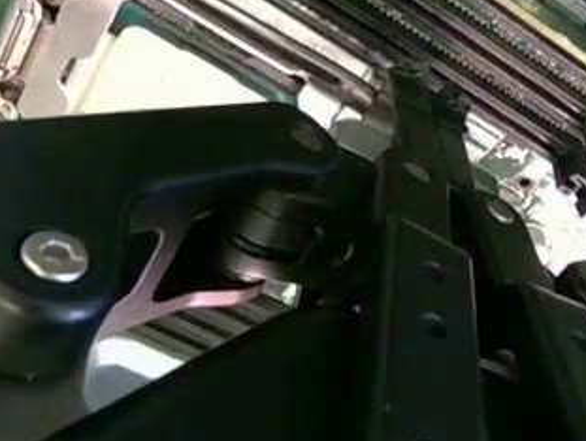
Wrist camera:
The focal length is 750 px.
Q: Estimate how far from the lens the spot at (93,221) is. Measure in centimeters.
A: Roughly 8.1 cm.
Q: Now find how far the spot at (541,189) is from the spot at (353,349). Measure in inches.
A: I get 4.4 in.
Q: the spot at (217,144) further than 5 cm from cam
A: Yes
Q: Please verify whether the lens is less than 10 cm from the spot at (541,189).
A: No
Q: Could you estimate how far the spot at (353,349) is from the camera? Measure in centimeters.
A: Somewhere near 8.3 cm.
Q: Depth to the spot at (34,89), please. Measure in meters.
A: I'd say 0.172 m.
